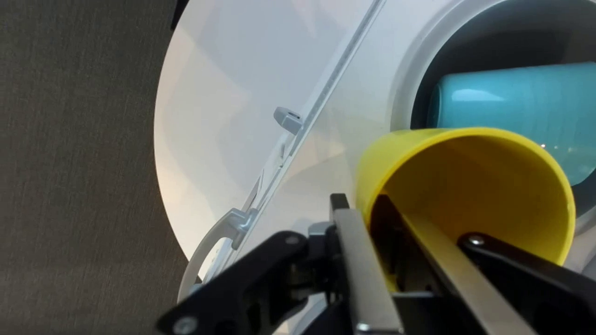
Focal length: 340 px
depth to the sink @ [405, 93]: 19.5 centimetres.
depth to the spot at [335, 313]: 8.7 centimetres.
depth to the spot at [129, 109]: 130.0 centimetres.
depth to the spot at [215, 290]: 9.0 centimetres.
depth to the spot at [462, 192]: 18.7 centimetres.
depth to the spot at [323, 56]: 58.6 centimetres.
